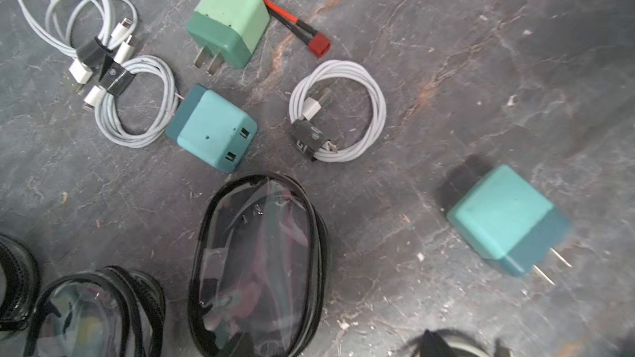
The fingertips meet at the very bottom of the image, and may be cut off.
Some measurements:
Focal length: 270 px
Q: Determine the vertical component, in the gripper camera image, of the green adapter at pixel (227, 25)'s offset from the gripper's pointing line.
A. down: 10.5 cm
B. up: 10.5 cm
A: B. up: 10.5 cm
Q: Determine if the end effector, advanced 12 cm along its pointing direction, would still be short of the green adapter at pixel (227, 25).
A. Yes
B. No
A: A. Yes
Q: How far should the fingers shift up or down, in the wrist frame, to be in line with the teal plug adapter at pixel (507, 220) in centimeters?
A: up: 1.3 cm
Q: Which side would I find the teal plug adapter at pixel (507, 220) on relative to my fingers, left or right?
A. left
B. right
A: B. right
Q: Side of the green adapter at pixel (227, 25) with respect to the end effector: left or right?
A. right
B. left
A: B. left
